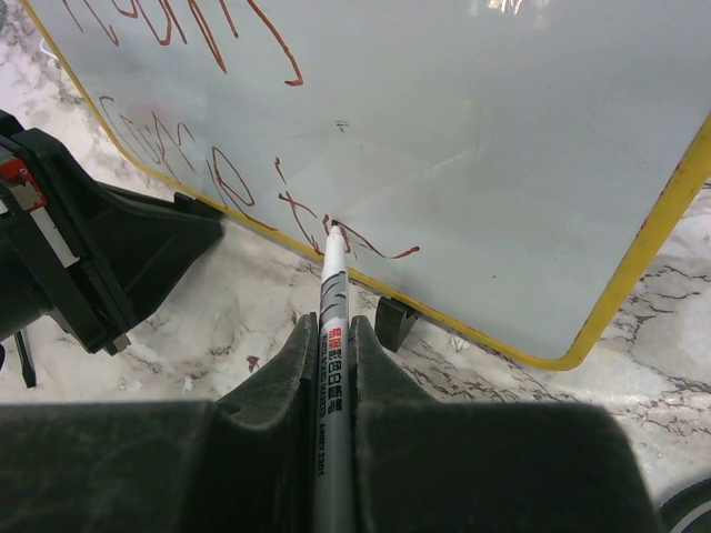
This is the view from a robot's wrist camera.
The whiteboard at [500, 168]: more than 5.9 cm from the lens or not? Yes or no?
Yes
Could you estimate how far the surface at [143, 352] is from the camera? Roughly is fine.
The depth is 27 cm.
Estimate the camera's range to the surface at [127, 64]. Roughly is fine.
Estimated at 20 cm.
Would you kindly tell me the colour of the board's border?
Yellow
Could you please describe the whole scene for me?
A dark gripper at the bottom of the view holds a white marker against a pale board with a yellow edge and reddish-brown handwriting. The board is over a white surface with dark marble-like veins. Another black gripper-like device is visible on the left.
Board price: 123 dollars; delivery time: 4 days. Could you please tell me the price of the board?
The price of the board is 123 dollars.
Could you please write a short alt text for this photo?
A gripper holds a marker with its tip against a whiteboard that has handwriting on it.
